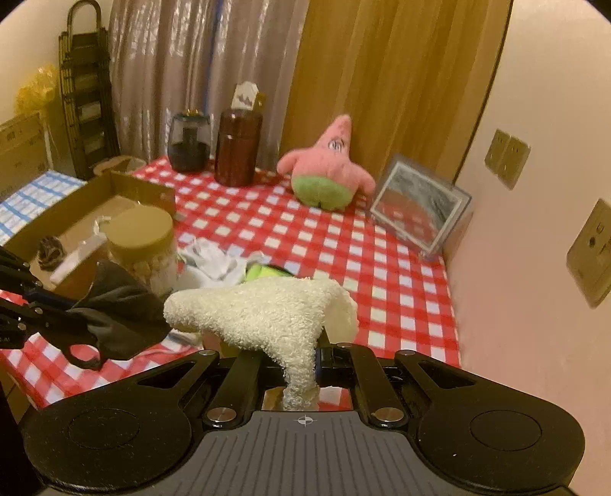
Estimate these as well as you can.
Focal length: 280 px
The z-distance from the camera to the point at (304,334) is 9.7 cm.
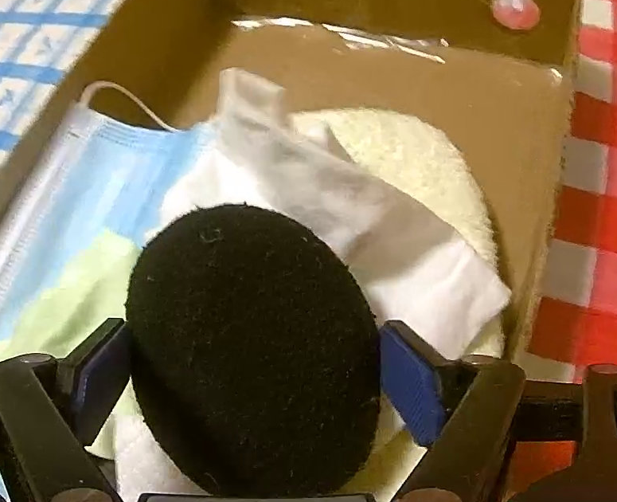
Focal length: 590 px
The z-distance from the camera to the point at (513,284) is 22.9 cm.
